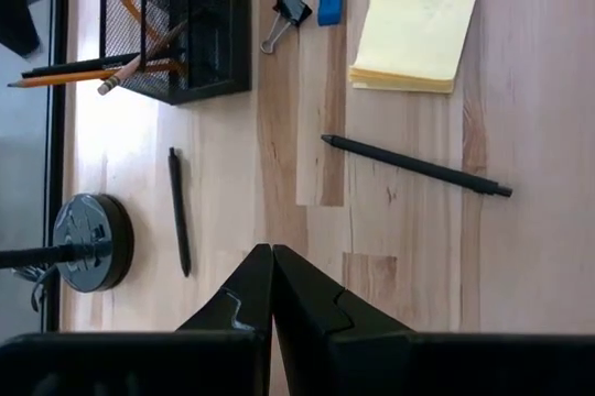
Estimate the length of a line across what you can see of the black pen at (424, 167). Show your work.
True size ≈ 14.5 cm
Edge pixels: (322, 136), (510, 194)
Size in the image = √((510 - 322)² + (194 - 136)²) = 197 px
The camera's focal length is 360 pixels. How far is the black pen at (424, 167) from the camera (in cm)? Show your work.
Depth = focal length · true size / size in the image = 360 · 14.5 / 197 = 26.5 cm
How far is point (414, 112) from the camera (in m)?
0.281
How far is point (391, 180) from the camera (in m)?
0.289
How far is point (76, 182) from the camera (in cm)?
50.3
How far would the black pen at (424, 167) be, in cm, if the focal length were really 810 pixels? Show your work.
Depth = focal length · true size / size in the image = 810 · 14.5 / 197 = 59.6 cm
